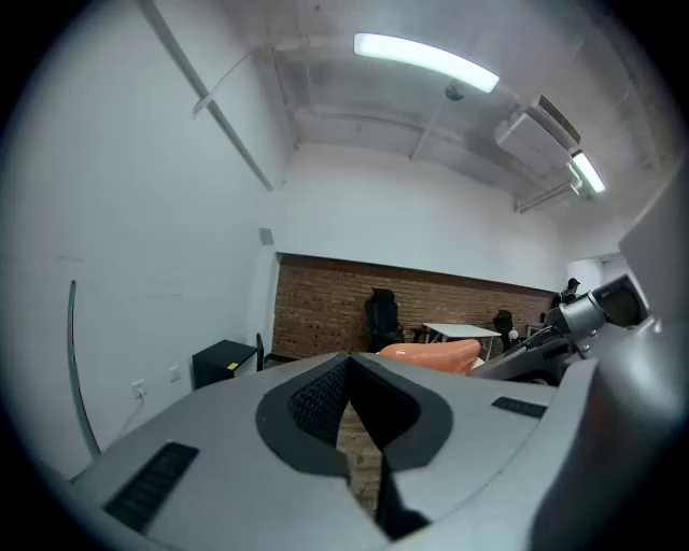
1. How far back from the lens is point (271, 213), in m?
Point (271, 213) is at a depth of 1.697 m.
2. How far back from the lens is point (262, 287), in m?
Point (262, 287) is at a depth of 1.779 m.
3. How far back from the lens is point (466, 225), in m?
Point (466, 225) is at a depth of 1.967 m.
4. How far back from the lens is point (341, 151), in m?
Point (341, 151) is at a depth of 1.979 m.
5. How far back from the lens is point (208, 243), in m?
Point (208, 243) is at a depth of 0.990 m.
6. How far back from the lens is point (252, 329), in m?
Point (252, 329) is at a depth of 1.732 m.
